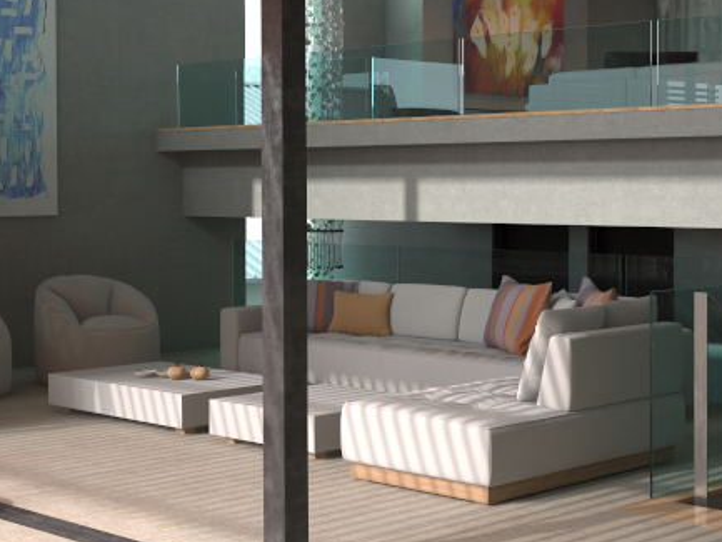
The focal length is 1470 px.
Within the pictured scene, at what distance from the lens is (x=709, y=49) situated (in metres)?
9.08

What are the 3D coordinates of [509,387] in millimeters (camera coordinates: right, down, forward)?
(791, 619, 7838)

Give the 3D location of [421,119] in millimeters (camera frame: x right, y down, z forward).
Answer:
(436, -1099, 10614)

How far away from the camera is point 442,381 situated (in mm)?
9319

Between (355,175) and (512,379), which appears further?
(355,175)

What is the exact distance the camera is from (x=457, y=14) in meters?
14.8

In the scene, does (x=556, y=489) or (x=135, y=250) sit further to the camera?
(x=135, y=250)

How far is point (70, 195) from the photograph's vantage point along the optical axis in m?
12.4

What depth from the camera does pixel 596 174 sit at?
9875 millimetres

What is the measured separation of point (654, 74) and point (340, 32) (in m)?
3.30

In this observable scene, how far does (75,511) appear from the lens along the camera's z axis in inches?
269

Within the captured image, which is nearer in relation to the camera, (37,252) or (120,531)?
(120,531)

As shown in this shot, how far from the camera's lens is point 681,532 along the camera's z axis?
20.6ft

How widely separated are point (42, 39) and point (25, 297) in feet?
6.92

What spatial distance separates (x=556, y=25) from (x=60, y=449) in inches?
360

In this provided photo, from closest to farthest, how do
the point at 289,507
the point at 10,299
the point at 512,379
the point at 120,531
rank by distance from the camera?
the point at 289,507
the point at 120,531
the point at 512,379
the point at 10,299

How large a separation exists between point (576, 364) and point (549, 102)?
328cm

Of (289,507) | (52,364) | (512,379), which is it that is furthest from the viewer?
(52,364)

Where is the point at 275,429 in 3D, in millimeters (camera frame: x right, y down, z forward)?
(-319, 597, 5619)

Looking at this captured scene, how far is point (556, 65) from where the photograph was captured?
9970 mm

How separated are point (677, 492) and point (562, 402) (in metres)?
0.69

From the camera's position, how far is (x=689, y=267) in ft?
32.7

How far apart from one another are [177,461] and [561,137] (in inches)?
135
